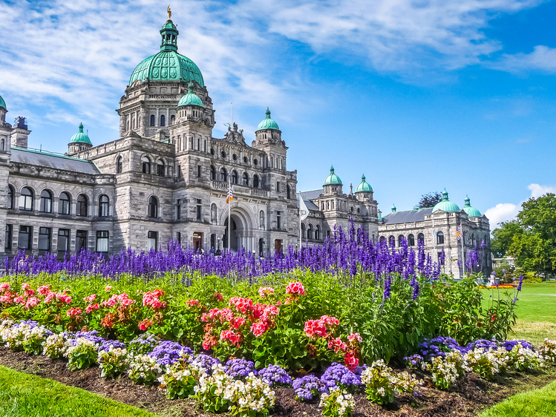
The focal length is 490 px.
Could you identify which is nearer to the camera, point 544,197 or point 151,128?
point 151,128

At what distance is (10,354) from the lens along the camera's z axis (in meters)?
8.49

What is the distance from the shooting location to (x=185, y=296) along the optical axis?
30.4ft

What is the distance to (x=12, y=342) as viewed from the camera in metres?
8.57

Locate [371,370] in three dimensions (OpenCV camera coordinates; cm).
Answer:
(120, 210, 642)

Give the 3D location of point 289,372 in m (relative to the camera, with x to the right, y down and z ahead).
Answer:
(0.15, 2.35, 7.06)

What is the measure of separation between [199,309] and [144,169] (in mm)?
34536

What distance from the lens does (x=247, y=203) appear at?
4738 centimetres

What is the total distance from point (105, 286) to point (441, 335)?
23.0ft

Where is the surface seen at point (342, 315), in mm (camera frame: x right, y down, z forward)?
(970, 1620, 7487)

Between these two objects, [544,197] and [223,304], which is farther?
[544,197]

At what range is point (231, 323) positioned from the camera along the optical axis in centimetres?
731

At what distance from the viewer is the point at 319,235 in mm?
67111

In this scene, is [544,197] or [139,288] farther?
[544,197]

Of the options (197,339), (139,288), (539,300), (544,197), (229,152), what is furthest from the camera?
(544,197)

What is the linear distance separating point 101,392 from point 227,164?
41.1m

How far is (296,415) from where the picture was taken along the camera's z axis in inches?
234

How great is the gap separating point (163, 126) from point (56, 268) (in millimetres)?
33741

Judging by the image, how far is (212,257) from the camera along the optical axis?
1619cm

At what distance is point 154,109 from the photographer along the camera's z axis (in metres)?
49.5

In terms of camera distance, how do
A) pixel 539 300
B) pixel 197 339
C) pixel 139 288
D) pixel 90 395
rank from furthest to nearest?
pixel 539 300
pixel 139 288
pixel 197 339
pixel 90 395

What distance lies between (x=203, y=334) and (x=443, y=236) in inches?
2934

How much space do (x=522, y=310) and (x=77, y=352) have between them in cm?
1531
